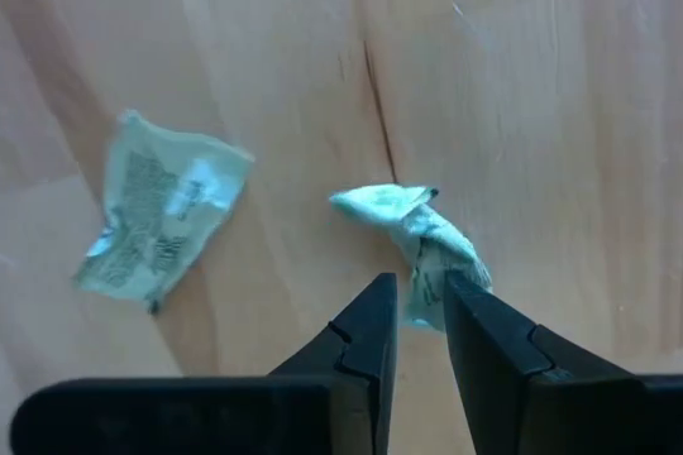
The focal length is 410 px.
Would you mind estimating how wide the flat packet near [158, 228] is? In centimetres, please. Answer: about 2.9cm
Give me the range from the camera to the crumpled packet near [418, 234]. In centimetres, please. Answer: about 10.6cm
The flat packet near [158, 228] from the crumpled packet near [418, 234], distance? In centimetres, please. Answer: about 6.9cm
